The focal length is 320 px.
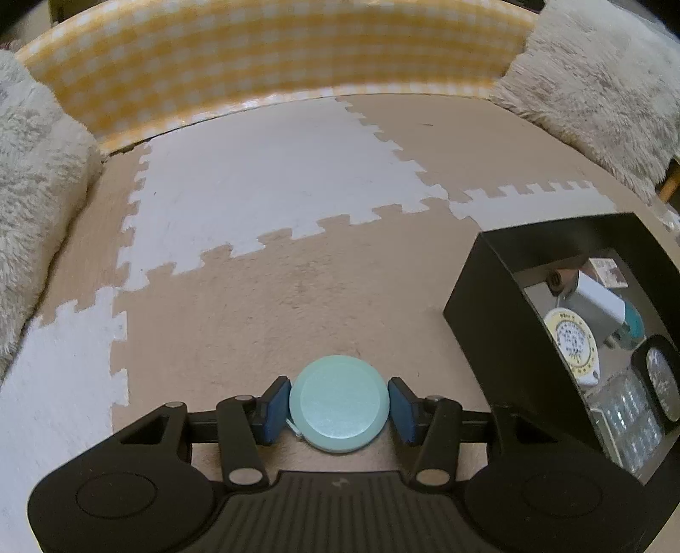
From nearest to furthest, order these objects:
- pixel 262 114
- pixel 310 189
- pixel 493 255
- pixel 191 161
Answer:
pixel 493 255 < pixel 310 189 < pixel 191 161 < pixel 262 114

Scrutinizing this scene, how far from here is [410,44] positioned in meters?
0.345

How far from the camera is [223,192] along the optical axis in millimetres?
262

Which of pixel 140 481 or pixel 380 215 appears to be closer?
pixel 140 481

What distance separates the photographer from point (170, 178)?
0.281 meters

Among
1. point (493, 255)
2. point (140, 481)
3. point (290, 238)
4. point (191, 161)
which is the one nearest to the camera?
point (140, 481)

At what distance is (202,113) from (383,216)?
1.091ft

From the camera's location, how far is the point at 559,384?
0.103 meters

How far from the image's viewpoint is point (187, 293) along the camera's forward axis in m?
0.200

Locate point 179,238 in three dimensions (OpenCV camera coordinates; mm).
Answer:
(-129, -58, 229)

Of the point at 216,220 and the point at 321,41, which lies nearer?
the point at 216,220

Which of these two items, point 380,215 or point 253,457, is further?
point 380,215

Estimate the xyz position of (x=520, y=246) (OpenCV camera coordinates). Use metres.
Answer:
(0.105, -0.037, 0.159)

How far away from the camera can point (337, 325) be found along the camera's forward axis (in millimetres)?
189

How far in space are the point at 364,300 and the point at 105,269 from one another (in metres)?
0.214

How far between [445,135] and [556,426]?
0.358m

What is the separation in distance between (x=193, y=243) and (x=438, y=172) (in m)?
0.240

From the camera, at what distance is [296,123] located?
0.345 meters

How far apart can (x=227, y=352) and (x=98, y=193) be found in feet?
0.955

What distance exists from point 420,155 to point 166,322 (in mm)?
291

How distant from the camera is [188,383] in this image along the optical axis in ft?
0.542

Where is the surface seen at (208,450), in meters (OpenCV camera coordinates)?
(-0.067, 0.072, 0.141)

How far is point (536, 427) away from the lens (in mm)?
77
